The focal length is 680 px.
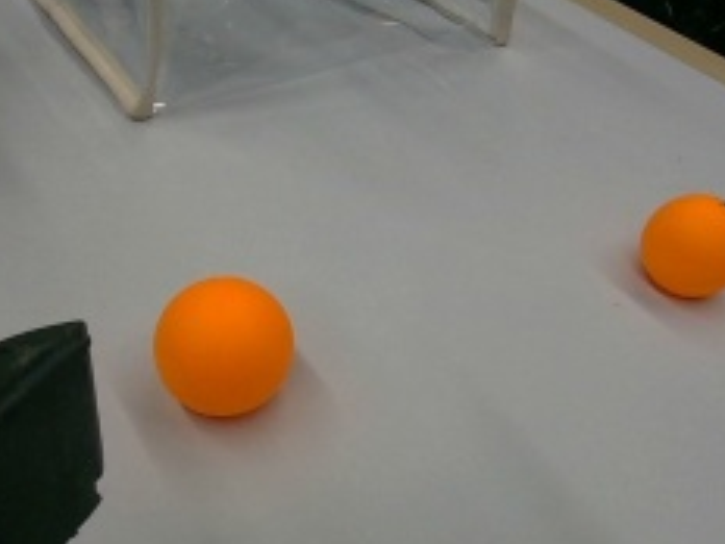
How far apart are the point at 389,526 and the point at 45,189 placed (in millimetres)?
186

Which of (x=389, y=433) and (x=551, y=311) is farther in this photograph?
(x=551, y=311)

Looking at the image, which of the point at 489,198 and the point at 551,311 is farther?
the point at 489,198

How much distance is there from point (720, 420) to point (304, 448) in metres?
0.140

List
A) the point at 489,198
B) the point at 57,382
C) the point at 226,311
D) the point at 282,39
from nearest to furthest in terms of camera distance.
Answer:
the point at 57,382 → the point at 226,311 → the point at 489,198 → the point at 282,39

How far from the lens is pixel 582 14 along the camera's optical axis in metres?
0.485

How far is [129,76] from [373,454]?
229 mm

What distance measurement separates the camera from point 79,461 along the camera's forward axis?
77 mm

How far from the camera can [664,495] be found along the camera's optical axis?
7.85 inches

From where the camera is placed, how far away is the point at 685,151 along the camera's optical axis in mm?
358

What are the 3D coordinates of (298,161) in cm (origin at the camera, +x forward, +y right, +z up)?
(30.4, -2.8, 4.9)

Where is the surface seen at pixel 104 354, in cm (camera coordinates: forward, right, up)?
(21.1, -8.1, -2.6)

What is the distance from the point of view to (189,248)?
25.2cm

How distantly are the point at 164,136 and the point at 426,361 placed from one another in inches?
6.36

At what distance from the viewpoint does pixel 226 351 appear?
7.12 inches

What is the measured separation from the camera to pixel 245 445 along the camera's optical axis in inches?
7.64

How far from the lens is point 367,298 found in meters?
0.245

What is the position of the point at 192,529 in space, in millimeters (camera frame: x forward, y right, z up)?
(173, -44, -67)

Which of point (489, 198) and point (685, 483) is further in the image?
point (489, 198)

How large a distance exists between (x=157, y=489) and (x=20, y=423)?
4.85 inches

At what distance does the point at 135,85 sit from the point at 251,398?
19.5cm

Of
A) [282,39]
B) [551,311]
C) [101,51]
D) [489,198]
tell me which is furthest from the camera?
[282,39]

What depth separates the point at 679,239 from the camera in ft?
0.833
